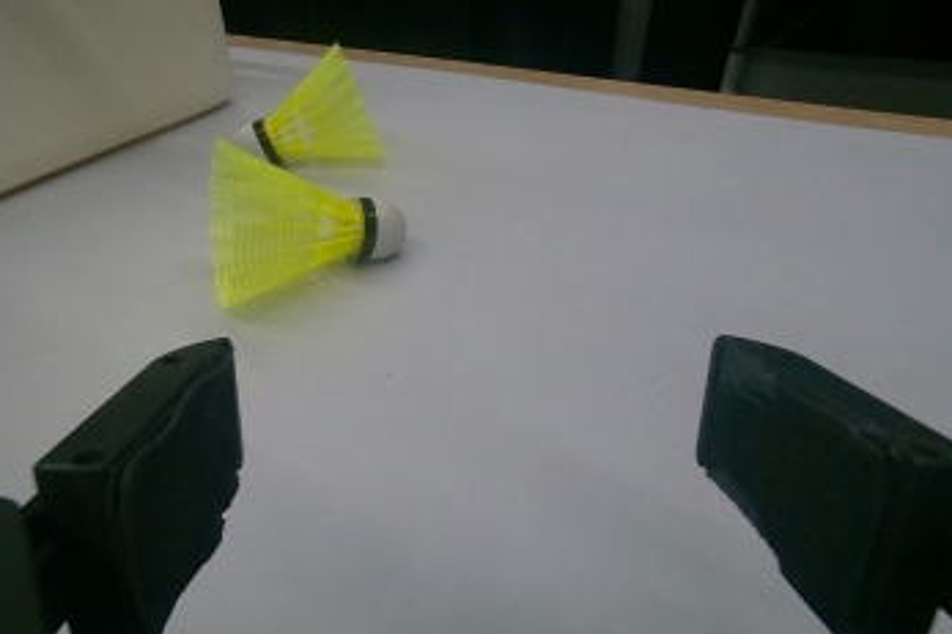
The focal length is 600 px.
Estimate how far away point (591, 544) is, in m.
0.154
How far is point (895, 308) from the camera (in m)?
0.225
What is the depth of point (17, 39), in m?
0.308
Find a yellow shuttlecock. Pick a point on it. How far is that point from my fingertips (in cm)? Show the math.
Where the fingertips would meet: at (465, 363), depth ≈ 11.2 cm
Yellow shuttlecock: at (289, 226), depth ≈ 23.2 cm
Forward = object depth − fingertip depth = 23.2 − 11.2 = 12.0 cm
Right of the fingertips ≈ -5.9 cm
Down from the fingertips ≈ -4.6 cm
Distance = √(forward² + right² + down²) = √(12.0² + (-5.9)² + (-4.6)²) = 14.1 cm
